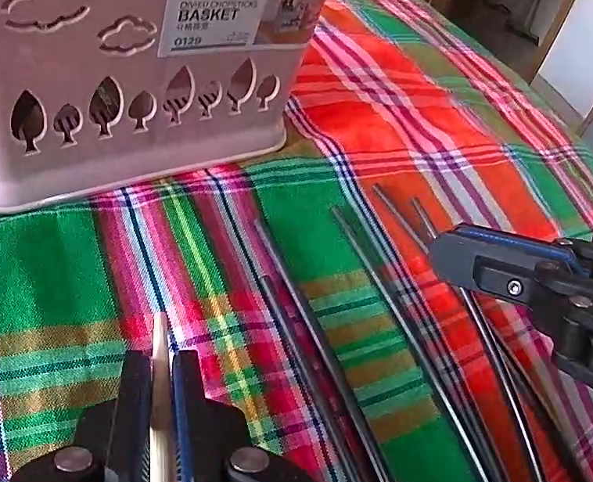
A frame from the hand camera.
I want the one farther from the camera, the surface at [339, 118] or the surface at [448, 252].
In this photo, of the surface at [339, 118] and the surface at [448, 252], the more distant one is the surface at [339, 118].
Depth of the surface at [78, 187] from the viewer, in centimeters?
In this image, the depth of the surface at [78, 187] is roughly 17cm.
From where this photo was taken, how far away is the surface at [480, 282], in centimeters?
In this image, the depth of the surface at [480, 282] is roughly 16cm.
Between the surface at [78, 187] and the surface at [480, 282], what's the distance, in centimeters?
The surface at [78, 187] and the surface at [480, 282] are 15cm apart.
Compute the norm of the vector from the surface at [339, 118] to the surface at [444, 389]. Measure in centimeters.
The surface at [339, 118] and the surface at [444, 389] sit about 15cm from each other.
